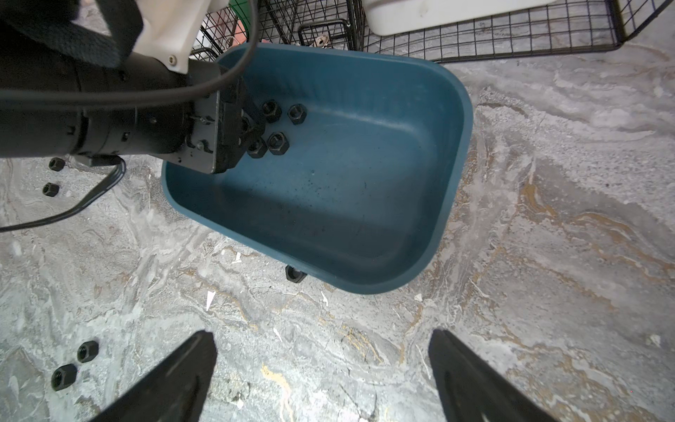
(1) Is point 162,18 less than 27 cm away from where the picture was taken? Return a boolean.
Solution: True
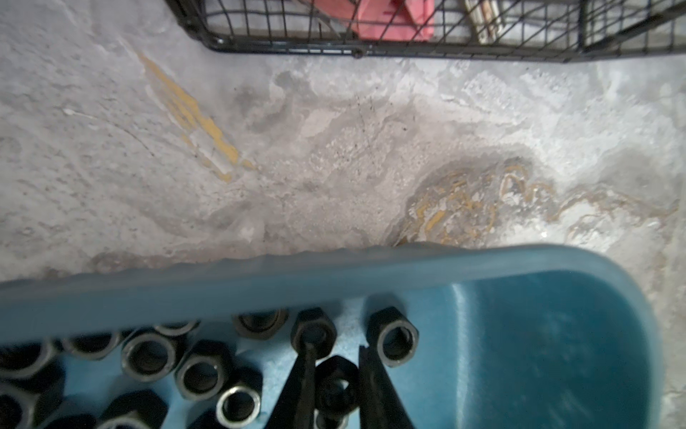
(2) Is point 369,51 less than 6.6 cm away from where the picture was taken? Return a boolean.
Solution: False
